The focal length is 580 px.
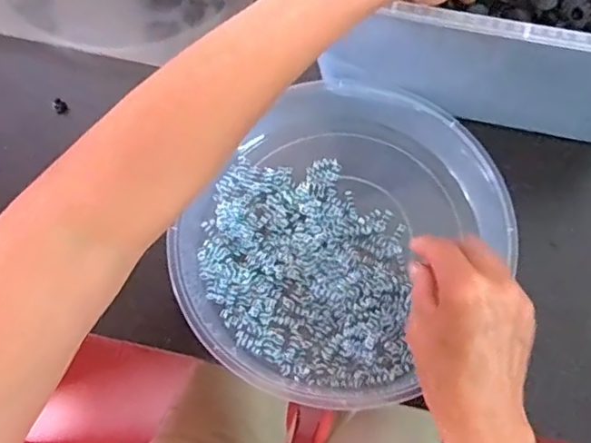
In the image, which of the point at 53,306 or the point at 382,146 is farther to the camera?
the point at 382,146

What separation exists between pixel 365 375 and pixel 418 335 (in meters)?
0.08

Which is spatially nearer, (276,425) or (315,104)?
(315,104)

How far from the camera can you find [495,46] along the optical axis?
1.268 feet

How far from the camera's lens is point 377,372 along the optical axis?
39.3 cm

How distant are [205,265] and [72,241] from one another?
0.606 ft

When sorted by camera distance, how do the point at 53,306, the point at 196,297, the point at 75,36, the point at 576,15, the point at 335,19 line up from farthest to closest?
the point at 75,36
the point at 196,297
the point at 576,15
the point at 335,19
the point at 53,306

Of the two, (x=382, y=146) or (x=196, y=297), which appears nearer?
(x=196, y=297)

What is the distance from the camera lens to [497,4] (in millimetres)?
388

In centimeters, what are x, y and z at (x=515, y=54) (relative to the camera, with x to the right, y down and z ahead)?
(14.8, -11.3, 38.8)

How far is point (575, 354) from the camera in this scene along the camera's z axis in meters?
0.60

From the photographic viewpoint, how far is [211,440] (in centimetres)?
58.8

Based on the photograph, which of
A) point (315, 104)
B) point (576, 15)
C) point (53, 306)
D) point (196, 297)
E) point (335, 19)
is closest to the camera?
point (53, 306)

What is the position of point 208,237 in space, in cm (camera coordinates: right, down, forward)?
(-6.5, 1.2, 43.3)

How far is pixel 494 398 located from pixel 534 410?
1.181 feet

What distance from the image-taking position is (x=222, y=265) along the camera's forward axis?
423 millimetres

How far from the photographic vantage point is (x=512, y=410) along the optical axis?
31.3 centimetres

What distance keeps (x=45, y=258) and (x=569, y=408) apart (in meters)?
0.56

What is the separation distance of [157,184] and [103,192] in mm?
25

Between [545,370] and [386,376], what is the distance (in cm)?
31.4

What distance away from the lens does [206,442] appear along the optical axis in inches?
23.15

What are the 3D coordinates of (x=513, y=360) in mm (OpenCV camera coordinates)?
(119, 76, 314)

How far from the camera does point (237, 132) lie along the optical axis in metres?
0.28
